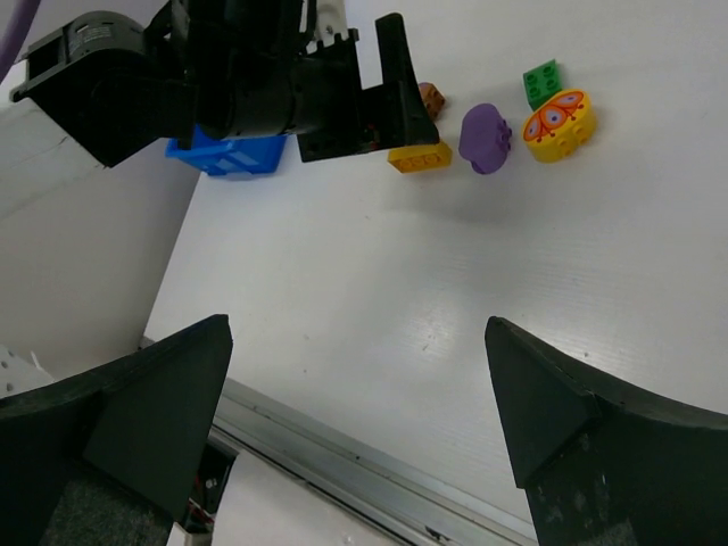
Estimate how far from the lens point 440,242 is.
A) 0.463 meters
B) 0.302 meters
A)
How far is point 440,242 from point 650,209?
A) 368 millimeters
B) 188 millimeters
B)
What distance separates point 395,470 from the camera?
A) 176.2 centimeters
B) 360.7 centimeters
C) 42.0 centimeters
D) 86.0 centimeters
C)
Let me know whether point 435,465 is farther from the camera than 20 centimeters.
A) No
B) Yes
B)
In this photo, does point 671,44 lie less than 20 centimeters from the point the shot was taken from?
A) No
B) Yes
A)
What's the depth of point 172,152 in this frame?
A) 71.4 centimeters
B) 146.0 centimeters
A)
